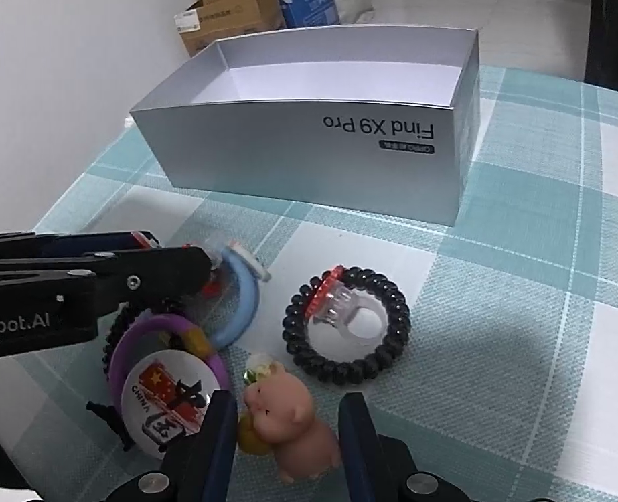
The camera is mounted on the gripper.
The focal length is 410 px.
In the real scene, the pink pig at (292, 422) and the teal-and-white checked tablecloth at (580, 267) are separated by 13.9 centimeters, point to point.
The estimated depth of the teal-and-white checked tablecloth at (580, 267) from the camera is 15.2 centimeters.
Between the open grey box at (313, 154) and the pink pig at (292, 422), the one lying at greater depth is the open grey box.
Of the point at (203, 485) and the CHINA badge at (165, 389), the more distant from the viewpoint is the CHINA badge at (165, 389).
